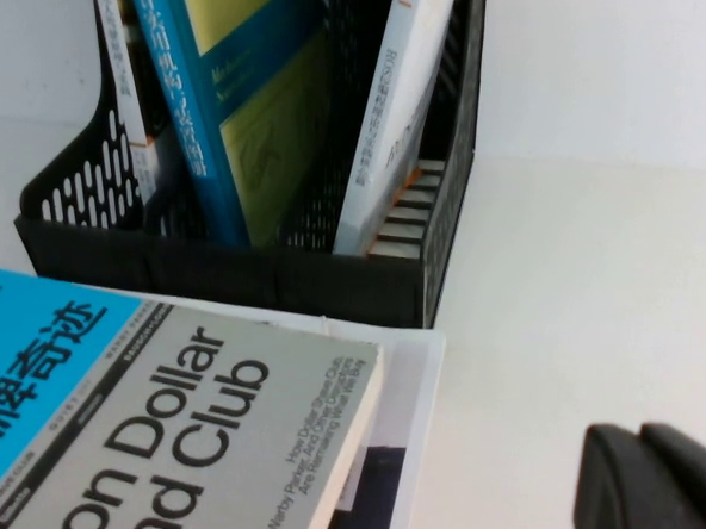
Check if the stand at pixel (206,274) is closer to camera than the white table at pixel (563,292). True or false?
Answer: True.
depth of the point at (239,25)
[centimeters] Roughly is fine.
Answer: 46 centimetres.
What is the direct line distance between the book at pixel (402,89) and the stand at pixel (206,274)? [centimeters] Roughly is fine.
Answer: 16 centimetres.
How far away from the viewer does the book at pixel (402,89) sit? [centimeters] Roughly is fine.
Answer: 39 centimetres.
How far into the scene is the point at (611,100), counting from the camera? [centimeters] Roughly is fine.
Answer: 58 centimetres.
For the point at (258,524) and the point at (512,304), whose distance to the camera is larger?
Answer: The point at (512,304).
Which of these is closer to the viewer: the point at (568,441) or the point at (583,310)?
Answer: The point at (568,441).
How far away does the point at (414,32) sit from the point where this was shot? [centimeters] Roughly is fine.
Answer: 37 centimetres.
